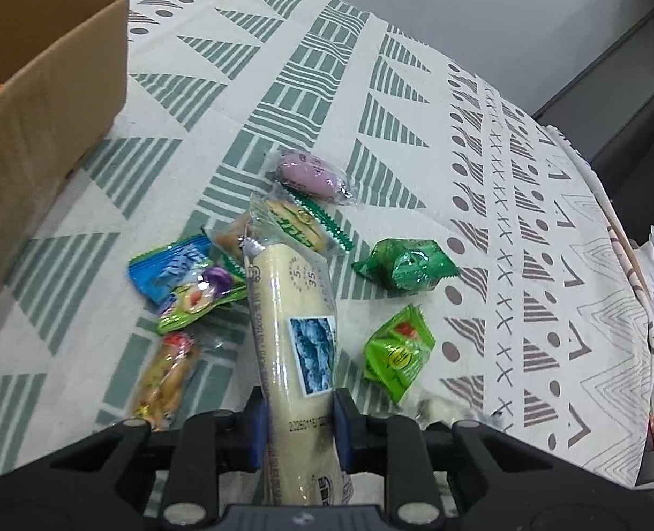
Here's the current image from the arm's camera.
1. The surface at x=456, y=388: how much farther than the surface at x=356, y=438? Reply in plain English.
Taking the surface at x=356, y=438 as the reference, the surface at x=456, y=388 is farther away by 14.9 cm.
2. Determine whether the surface at x=310, y=332 or the surface at x=239, y=13 is closer to the camera. Reply in plain English.
From the camera's viewpoint, the closer of the surface at x=310, y=332 and the surface at x=239, y=13 is the surface at x=310, y=332.
3. How far away from the viewer does the surface at x=437, y=45 sit? Reply in plain English.
The distance between the lens and the surface at x=437, y=45 is 133.6 cm.
